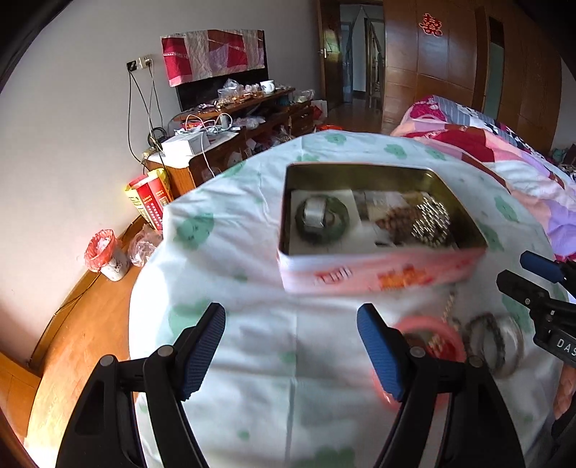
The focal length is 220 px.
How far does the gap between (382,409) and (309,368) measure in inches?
2.41

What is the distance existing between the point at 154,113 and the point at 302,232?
1349mm

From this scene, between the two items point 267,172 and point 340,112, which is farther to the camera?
point 340,112

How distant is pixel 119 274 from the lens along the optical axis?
0.92 meters

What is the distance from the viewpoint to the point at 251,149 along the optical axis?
1335 millimetres

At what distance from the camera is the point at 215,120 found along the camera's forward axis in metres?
1.04

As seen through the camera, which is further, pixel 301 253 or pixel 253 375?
pixel 301 253

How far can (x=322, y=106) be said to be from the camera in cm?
234.3

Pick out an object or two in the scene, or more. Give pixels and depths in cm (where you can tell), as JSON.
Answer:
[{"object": "cluttered TV cabinet", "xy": [230, 122], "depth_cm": 102.9}, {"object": "small silver dish", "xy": [504, 346]}, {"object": "silver band", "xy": [321, 218]}, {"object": "pink tin box", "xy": [378, 275], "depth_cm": 16.2}, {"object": "red bangle", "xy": [430, 340]}, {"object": "wooden floor", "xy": [72, 346]}]

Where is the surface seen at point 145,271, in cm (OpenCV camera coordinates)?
(-15.9, 2.6, 20.5)

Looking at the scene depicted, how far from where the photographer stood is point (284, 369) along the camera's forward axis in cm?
13.4

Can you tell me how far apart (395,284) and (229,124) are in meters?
1.20

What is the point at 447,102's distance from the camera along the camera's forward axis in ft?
3.29

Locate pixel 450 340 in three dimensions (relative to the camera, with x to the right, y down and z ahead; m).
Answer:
(0.122, 0.071, 0.125)

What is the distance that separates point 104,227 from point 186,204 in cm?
119.0

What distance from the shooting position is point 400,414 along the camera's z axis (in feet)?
0.14

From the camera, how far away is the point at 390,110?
2.32m

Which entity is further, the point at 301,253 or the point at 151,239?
the point at 151,239
